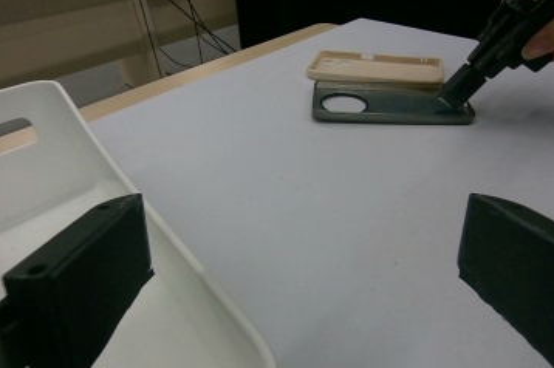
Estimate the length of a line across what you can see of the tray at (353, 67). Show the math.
Physical size ≈ 17.1 cm
Edge pixels: (312, 64), (443, 71)
Apparent size = √((443 − 312)² + (71 − 64)²) = 131 px
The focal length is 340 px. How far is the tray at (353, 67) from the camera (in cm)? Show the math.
Distance = focal length × physical size / apparent size = 340 × 17.1 / 131 = 44.4 cm
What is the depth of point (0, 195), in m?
0.245
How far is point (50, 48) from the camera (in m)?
1.367
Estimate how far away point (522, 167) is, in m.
0.288
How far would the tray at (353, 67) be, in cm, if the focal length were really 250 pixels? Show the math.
Distance = focal length × physical size / apparent size = 250 × 17.1 / 131 = 32.6 cm
